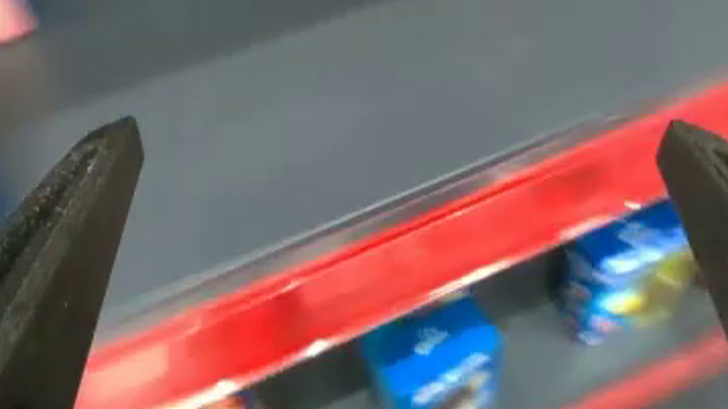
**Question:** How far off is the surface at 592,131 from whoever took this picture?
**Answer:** 0.285 metres

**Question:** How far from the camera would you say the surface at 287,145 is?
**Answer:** 0.291 metres

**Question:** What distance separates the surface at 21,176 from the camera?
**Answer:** 0.293 metres

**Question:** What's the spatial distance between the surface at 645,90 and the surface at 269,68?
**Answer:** 0.173 metres

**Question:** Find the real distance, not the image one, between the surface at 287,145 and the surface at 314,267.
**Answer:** 0.060 metres

